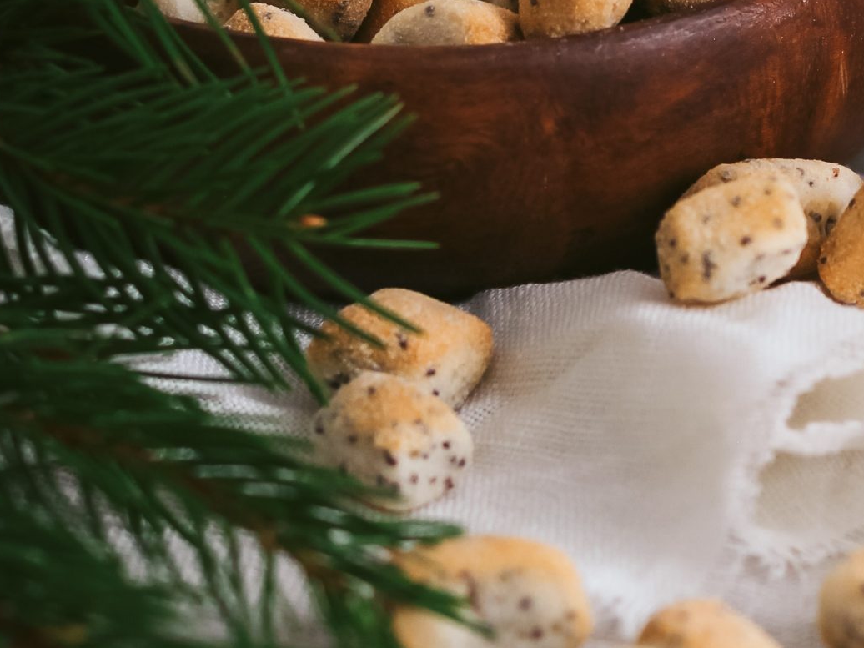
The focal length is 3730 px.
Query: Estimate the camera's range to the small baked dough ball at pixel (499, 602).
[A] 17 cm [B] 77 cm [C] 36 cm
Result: C
